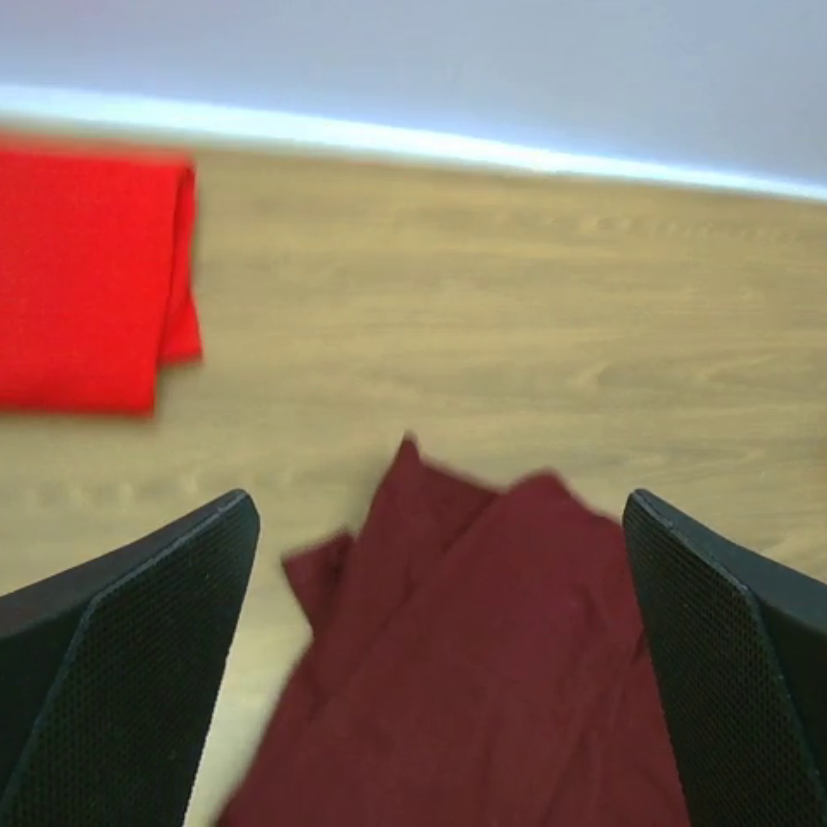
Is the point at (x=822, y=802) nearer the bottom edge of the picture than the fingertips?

yes

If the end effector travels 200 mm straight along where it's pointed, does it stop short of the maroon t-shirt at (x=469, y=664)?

no

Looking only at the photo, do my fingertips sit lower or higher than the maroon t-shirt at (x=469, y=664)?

higher

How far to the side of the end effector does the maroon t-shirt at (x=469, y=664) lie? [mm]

right: 9

